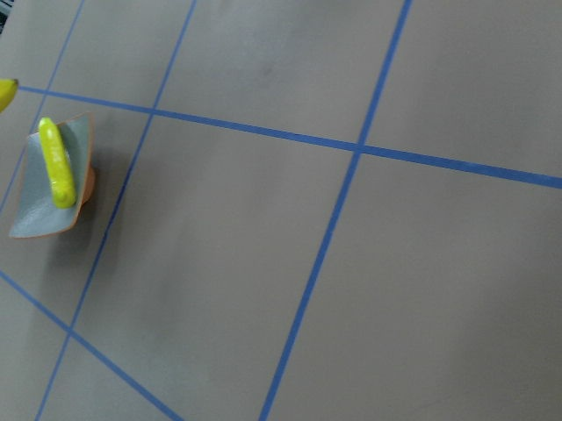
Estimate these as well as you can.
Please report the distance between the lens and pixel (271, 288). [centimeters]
49.8

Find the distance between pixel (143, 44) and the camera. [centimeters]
76.6

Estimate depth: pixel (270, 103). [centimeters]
56.8

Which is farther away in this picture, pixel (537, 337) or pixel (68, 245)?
pixel (68, 245)

